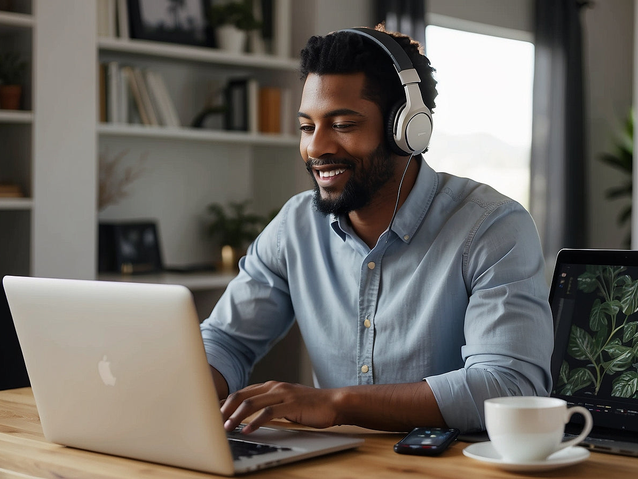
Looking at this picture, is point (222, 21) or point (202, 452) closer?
point (202, 452)

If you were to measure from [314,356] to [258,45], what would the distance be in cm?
248

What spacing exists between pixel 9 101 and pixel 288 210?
1.78 m

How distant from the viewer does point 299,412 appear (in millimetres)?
1226

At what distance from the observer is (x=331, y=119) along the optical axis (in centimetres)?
158

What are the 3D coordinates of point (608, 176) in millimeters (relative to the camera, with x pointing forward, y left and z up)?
(5629, -1969, 430)

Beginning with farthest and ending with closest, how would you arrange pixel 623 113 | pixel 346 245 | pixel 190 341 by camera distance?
pixel 623 113 → pixel 346 245 → pixel 190 341

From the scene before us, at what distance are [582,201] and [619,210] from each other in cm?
40

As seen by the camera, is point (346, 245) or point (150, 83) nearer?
point (346, 245)

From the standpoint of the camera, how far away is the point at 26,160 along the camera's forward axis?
3.17 meters

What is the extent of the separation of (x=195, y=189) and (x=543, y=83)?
243cm

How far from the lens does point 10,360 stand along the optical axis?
2.14 m

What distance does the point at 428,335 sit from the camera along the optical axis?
1.50 meters

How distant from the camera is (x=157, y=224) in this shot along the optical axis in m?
3.82

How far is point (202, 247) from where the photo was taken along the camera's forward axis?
13.0ft

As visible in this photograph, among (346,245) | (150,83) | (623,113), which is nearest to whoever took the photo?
(346,245)

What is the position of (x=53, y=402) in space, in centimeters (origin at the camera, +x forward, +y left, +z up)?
(115, 36, -22)

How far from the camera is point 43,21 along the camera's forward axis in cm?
310

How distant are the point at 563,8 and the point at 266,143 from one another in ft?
7.79

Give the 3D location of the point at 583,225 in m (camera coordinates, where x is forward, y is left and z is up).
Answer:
(5.40, -1.72, 0.09)

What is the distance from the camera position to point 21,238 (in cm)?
321

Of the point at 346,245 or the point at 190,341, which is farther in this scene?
the point at 346,245

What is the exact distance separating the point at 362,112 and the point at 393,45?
0.14 metres
